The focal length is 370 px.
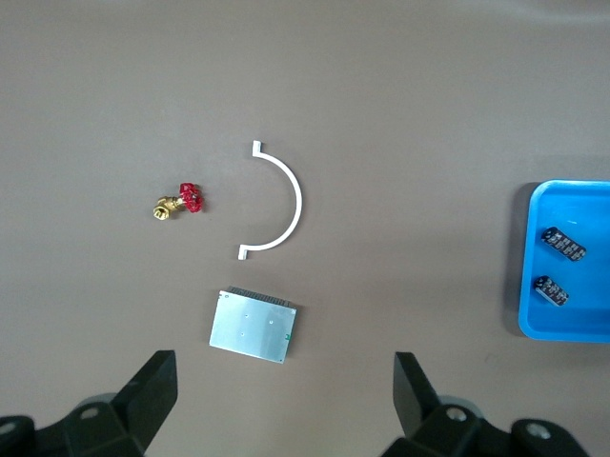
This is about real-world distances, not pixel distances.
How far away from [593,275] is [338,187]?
1.481 ft

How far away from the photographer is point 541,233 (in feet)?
1.998

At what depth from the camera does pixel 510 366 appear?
25.24 inches

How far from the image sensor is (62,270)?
2.143ft

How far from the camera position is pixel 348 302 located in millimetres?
640

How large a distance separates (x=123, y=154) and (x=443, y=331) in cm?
63.0

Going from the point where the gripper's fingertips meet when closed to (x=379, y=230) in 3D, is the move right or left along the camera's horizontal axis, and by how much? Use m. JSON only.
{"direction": "right", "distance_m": 0.131}

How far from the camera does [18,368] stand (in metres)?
0.677

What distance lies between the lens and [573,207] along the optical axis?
23.72 inches

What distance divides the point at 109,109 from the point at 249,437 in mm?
631

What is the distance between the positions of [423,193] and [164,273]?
46.7 cm

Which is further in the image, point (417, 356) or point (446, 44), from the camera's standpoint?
point (417, 356)

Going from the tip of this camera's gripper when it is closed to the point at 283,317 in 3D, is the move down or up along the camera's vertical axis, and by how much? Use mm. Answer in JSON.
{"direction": "down", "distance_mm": 78}

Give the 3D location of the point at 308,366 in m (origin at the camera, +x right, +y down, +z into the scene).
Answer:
(0.000, 0.237, 0.655)

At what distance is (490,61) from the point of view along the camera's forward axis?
23.11 inches

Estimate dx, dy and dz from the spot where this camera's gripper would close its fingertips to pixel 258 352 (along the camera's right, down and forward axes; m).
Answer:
(-0.072, 0.140, 0.455)

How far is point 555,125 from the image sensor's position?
594 millimetres

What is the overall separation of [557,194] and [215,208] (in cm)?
56.7

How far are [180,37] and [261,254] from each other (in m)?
0.383

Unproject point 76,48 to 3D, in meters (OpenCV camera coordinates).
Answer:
(-0.385, -0.308, 0.610)

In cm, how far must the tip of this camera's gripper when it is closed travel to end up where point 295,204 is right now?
47.4

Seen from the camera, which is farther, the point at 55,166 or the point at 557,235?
the point at 55,166

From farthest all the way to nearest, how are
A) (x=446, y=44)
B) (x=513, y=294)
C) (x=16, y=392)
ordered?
1. (x=16, y=392)
2. (x=513, y=294)
3. (x=446, y=44)

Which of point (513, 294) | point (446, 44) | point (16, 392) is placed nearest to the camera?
point (446, 44)

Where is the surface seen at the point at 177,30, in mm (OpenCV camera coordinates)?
(-214, -331, 601)

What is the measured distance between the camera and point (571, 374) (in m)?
0.639

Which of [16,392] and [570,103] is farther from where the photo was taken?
[16,392]
